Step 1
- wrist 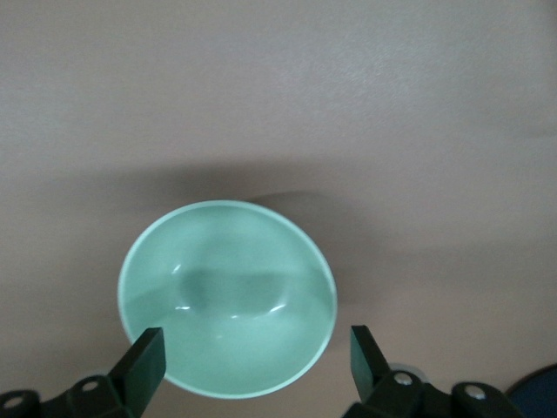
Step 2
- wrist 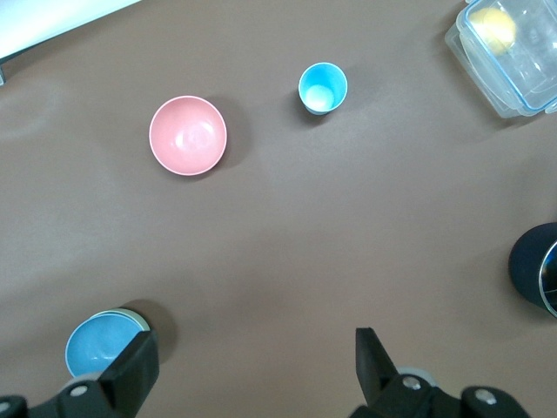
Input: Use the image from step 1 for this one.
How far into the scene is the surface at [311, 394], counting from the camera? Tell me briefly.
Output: Approximately 28.0 centimeters.
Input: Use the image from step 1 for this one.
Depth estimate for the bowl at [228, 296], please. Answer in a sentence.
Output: Its depth is about 25.4 centimeters.
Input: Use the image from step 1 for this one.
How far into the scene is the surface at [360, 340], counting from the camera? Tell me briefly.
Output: Close to 13.4 centimeters.
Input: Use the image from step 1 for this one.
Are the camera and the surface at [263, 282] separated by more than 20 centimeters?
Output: yep
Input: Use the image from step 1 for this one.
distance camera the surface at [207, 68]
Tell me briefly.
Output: Approximately 22.3 centimeters.
